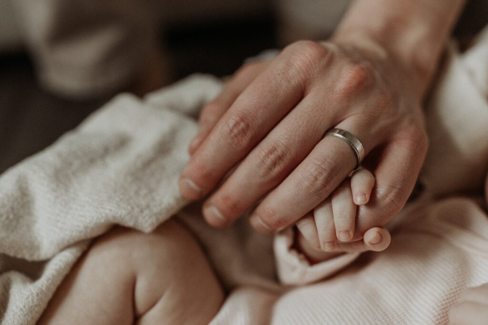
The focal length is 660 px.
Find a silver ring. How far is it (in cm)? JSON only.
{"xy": [349, 142], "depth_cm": 31.6}
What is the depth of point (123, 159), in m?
0.37
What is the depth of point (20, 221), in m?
0.34
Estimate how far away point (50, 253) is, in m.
0.33
